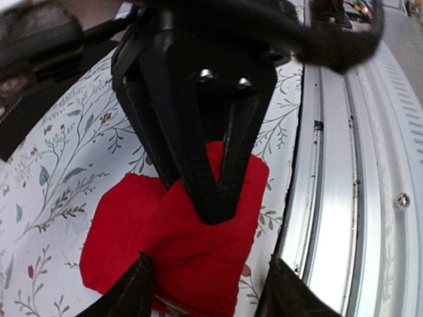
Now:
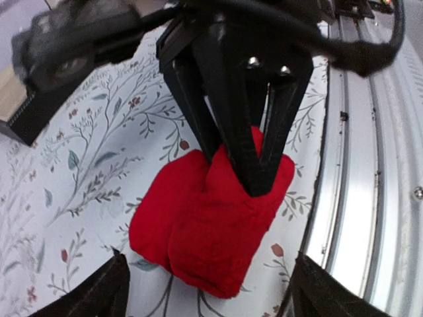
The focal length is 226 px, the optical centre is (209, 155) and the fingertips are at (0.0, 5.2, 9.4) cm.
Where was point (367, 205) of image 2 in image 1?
[345, 217]
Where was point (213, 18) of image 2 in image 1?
[160, 27]
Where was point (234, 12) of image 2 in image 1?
[182, 16]
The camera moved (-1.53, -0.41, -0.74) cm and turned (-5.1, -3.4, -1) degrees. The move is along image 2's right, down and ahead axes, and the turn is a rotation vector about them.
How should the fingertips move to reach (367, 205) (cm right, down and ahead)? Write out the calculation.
Match in image 1: (345, 217)
Lens distortion: too large to triangulate
Depth ≈ 11.7 cm
Right of the camera ≈ 10.0 cm
Down from the camera ≈ 3.2 cm
Offset = (right, down, depth) - fingertips = (10.0, 3.2, 11.7) - (0.0, 5.2, 9.4) = (10.0, -2.0, 2.3) cm
Would the fingertips close on that exact spot? no
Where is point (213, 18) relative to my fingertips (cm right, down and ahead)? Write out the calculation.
Match in image 1: (160, 27)
Lens distortion: too large to triangulate
Depth ≈ 7.6 cm
Right of the camera ≈ 0.2 cm
Down from the camera ≈ -5.3 cm
Offset = (right, down, depth) - fingertips = (0.2, -5.3, 7.6) - (0.0, 5.2, 9.4) = (0.2, -10.5, -1.8) cm
Would the fingertips close on that exact spot? no
